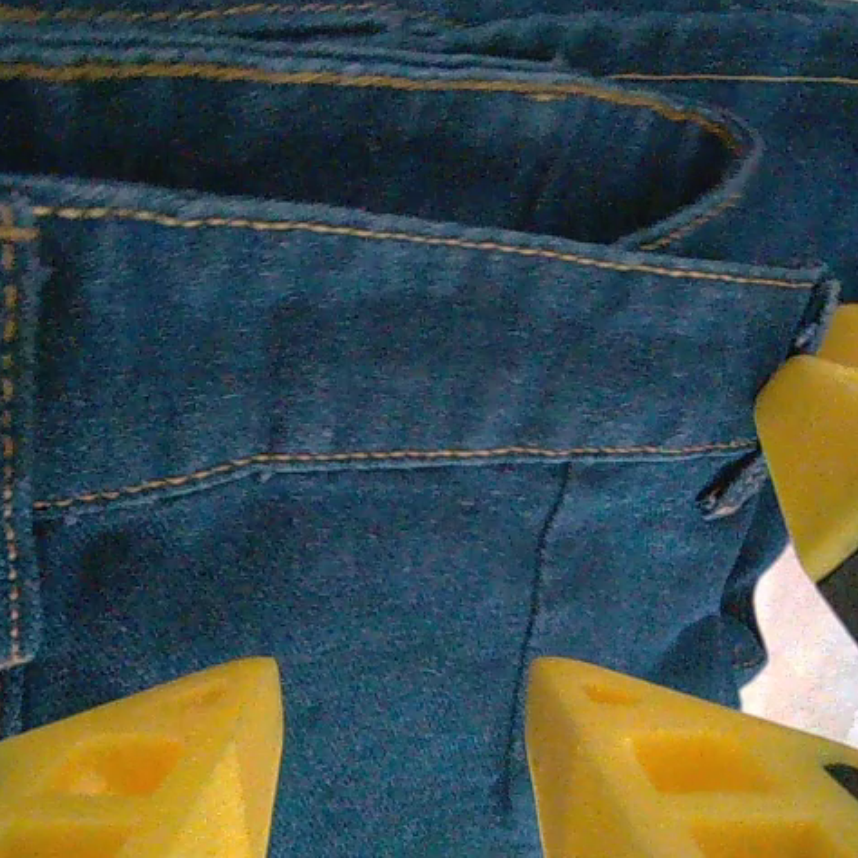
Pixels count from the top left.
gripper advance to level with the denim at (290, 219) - 0.031 m
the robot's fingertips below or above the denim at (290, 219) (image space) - below
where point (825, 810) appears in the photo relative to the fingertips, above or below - below
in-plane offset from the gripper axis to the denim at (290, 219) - left 0.015 m / up 0.055 m
